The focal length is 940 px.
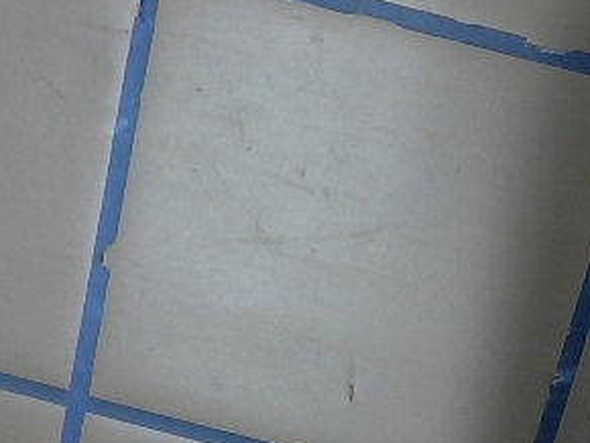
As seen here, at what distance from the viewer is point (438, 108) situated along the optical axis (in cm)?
43.9

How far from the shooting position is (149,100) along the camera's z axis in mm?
466

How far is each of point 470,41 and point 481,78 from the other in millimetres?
18

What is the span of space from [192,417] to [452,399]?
0.137 metres

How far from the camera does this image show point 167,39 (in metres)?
0.454

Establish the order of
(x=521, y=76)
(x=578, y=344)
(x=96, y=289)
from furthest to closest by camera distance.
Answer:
(x=96, y=289)
(x=578, y=344)
(x=521, y=76)

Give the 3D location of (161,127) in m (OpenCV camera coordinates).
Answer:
(-0.064, -0.046, 0.469)

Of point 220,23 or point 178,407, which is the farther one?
point 178,407

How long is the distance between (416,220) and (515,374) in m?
0.096

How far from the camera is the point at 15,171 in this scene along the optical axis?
492 mm

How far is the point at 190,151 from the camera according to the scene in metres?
0.470

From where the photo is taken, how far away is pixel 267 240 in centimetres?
47.8

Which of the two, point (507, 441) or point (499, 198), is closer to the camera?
point (499, 198)

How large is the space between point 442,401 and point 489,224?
0.324 feet

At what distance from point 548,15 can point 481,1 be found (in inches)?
1.25

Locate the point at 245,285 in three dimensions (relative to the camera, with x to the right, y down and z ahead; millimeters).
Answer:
(-24, 32, 488)

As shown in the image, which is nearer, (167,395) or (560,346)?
(560,346)

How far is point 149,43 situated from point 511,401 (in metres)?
0.253

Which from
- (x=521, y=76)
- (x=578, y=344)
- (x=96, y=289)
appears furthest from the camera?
(x=96, y=289)

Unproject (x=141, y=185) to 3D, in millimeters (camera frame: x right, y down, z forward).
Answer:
(-75, -18, 482)

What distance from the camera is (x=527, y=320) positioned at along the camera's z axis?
0.465 m

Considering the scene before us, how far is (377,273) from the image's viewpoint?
472 mm

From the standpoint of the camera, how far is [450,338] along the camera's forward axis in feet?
1.562
